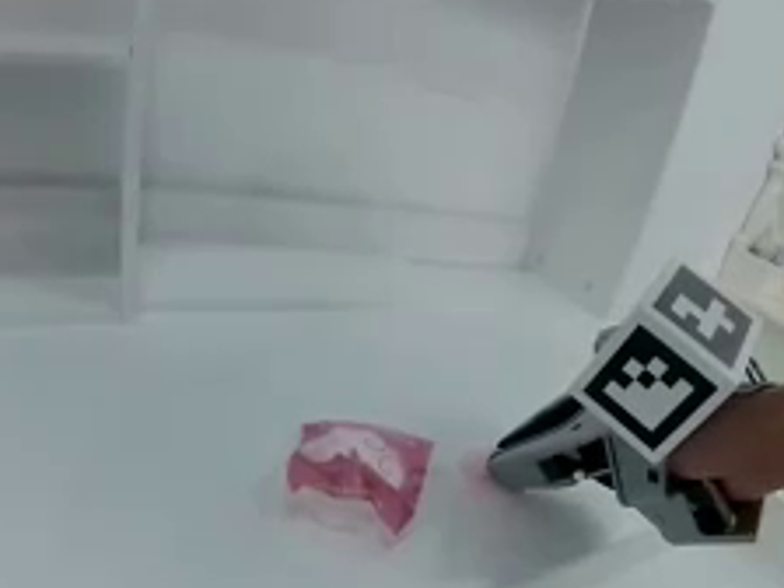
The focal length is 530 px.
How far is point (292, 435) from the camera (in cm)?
39.9
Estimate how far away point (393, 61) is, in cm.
71.5
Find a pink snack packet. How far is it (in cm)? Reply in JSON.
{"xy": [362, 470], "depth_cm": 32.8}
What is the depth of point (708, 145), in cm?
111.5
